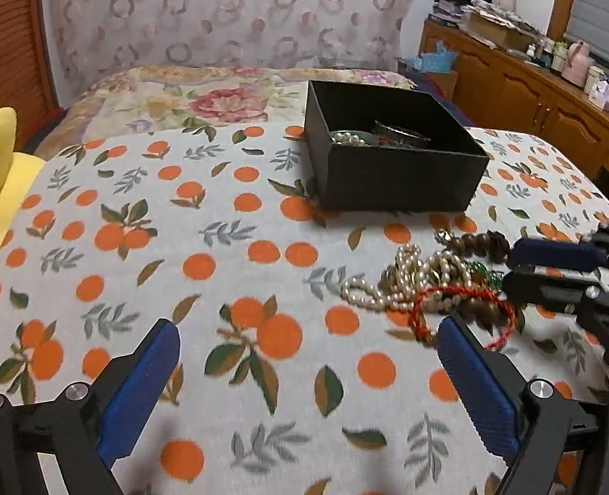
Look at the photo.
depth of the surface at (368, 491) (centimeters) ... 12
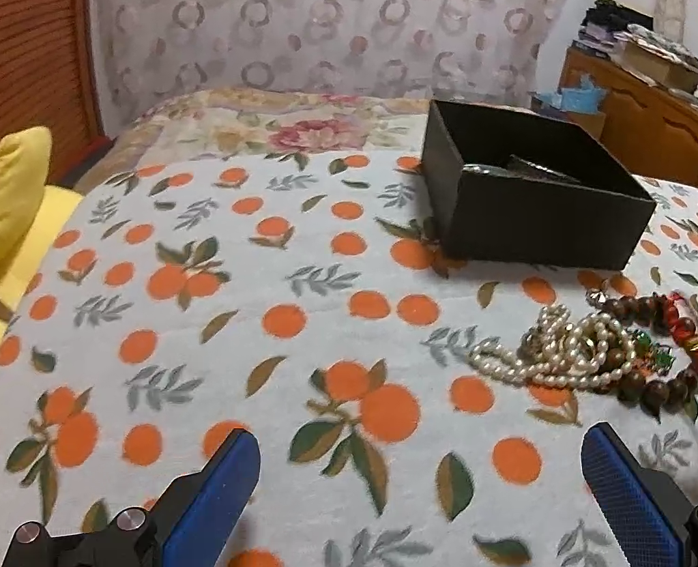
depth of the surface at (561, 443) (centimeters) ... 15
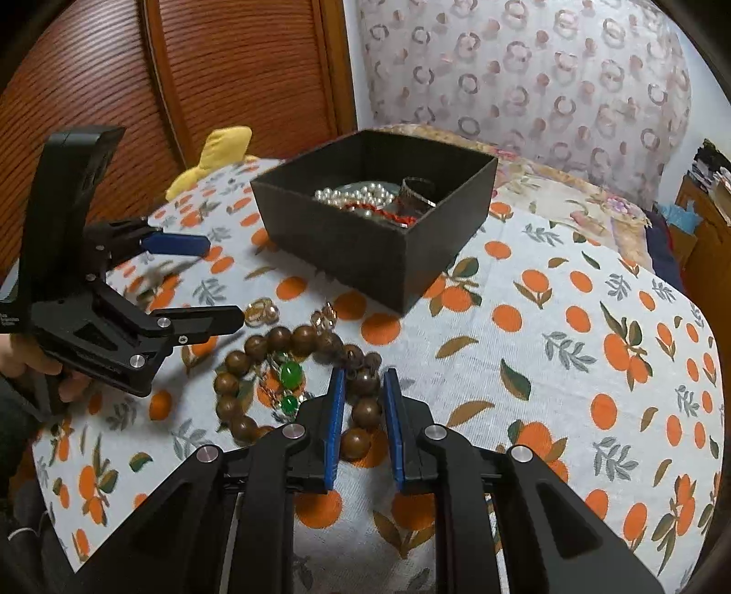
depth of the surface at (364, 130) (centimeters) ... 22
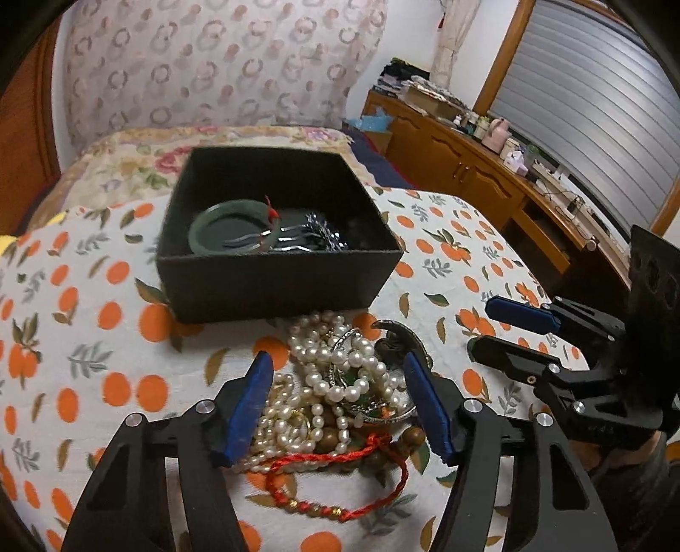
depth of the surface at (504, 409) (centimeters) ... 16
